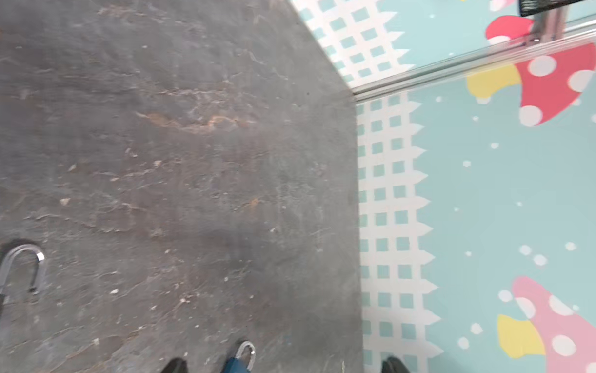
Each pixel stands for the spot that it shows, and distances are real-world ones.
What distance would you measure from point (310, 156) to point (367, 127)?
0.37 metres

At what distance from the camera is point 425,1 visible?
0.67m

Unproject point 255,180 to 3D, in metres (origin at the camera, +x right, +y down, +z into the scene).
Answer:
(-0.058, -0.007, 0.446)

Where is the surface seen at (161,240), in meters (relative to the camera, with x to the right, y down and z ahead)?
(-0.129, 0.047, 0.300)

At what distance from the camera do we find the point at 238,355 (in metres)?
0.36

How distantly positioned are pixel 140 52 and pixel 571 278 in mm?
775

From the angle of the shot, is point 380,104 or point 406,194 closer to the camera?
point 406,194

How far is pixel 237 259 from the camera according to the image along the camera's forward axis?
1.281ft

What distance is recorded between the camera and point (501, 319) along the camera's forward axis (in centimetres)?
65.7

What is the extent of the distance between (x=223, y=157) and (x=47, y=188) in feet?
0.64

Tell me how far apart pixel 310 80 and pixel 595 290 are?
0.62 metres

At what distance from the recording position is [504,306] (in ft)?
2.17

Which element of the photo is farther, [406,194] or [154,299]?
[406,194]

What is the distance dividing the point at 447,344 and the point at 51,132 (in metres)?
0.75

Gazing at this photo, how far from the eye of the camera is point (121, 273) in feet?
0.86

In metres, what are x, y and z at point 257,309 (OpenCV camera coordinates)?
(-0.052, 0.147, 0.414)

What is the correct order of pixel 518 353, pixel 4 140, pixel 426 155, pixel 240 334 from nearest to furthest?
pixel 4 140 < pixel 240 334 < pixel 518 353 < pixel 426 155

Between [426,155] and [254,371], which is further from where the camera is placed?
[426,155]

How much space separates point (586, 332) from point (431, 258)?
0.27m

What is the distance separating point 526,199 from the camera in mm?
690

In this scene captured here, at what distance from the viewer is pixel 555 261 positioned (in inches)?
25.22

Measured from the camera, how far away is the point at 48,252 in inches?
8.56

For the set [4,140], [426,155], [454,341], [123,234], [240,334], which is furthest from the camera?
[426,155]
